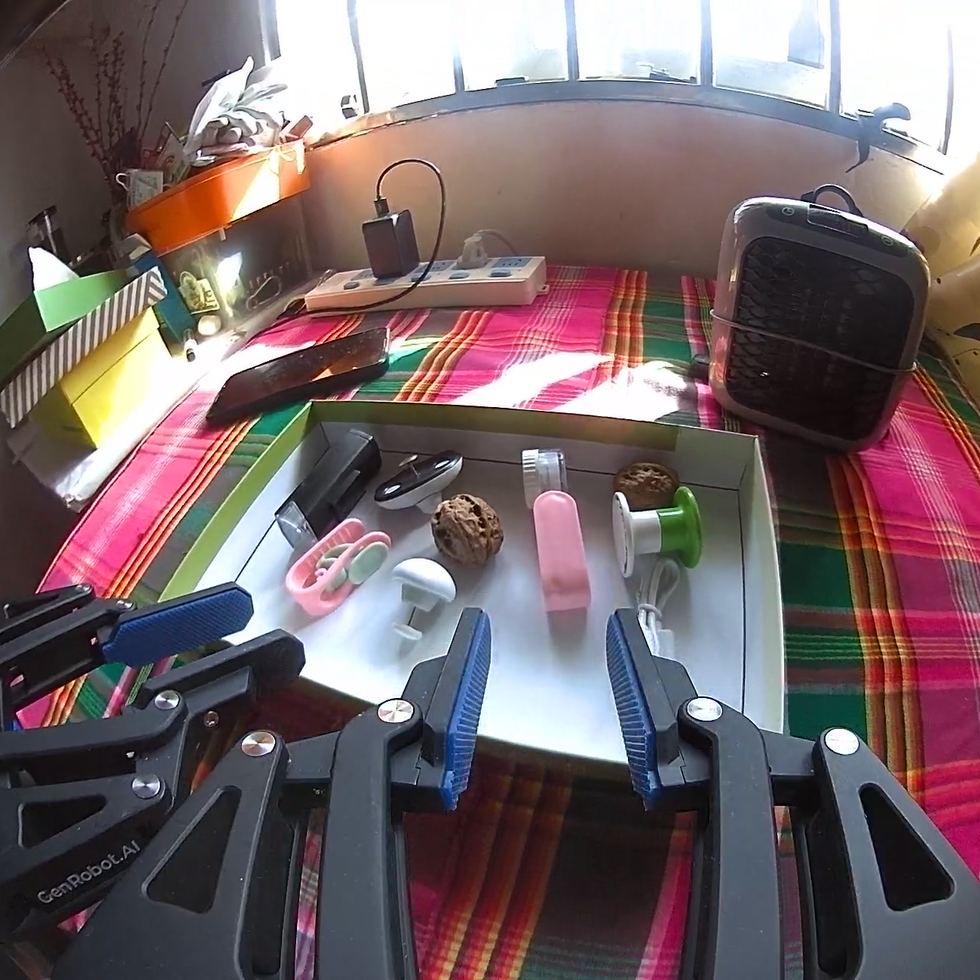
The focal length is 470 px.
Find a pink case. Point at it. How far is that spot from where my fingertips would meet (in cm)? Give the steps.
Where the fingertips would meet: pixel (548, 634), depth ≈ 12.9 cm
Pink case: pixel (557, 522), depth ≈ 18.2 cm
Forward = object depth - fingertip depth = 18.2 - 12.9 = 5.3 cm
Right of the fingertips ≈ 0.4 cm
Down from the fingertips ≈ -3.0 cm
Straight-line distance = √(forward² + right² + down²) = √(5.3² + 0.4² + (-3.0)²) = 6.1 cm
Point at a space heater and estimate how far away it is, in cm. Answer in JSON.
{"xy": [821, 294], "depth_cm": 18.0}
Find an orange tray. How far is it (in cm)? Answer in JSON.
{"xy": [214, 199], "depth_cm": 33.4}
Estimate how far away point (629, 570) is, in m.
0.174
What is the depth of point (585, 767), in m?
0.118
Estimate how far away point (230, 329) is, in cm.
45.9
